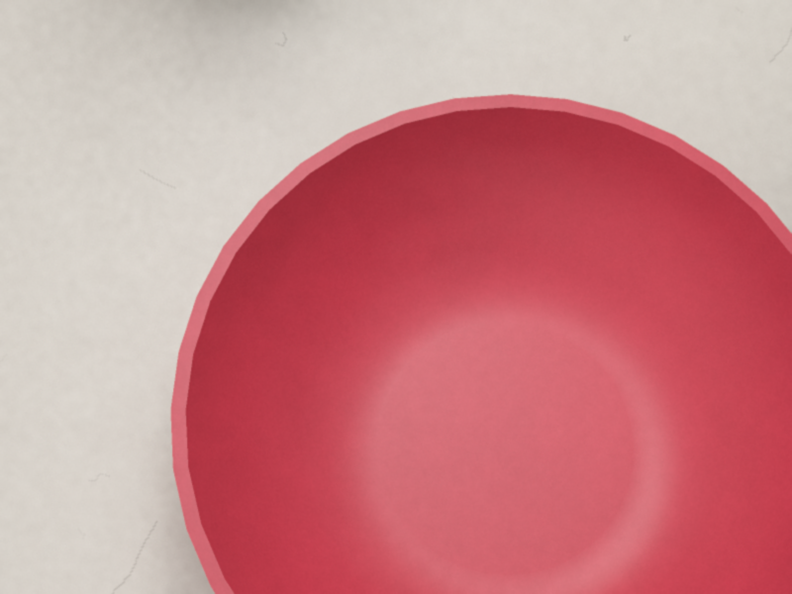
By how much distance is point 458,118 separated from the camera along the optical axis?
315mm

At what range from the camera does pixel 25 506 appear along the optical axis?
0.323 m

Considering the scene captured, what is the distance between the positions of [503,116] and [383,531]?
93mm

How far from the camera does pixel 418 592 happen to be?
1.032ft

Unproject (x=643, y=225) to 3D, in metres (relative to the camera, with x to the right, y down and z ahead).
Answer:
(0.055, -0.016, 0.325)

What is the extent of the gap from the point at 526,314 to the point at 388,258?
3.4 centimetres

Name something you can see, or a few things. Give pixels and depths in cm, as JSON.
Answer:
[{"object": "bowl", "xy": [494, 366], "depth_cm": 33.0}]

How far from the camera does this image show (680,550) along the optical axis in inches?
12.37

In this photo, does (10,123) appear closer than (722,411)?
No

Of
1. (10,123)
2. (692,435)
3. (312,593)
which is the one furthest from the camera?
(10,123)

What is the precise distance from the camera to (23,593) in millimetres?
318

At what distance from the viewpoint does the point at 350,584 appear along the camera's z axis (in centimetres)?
30.9

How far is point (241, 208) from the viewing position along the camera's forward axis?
34.5cm

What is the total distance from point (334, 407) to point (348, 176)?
5.2 centimetres

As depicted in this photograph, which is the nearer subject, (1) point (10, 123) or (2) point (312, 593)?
(2) point (312, 593)

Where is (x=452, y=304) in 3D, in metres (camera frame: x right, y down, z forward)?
(0.013, 0.002, 0.335)

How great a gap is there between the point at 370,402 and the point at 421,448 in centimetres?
1.5

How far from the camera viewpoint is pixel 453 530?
1.047ft
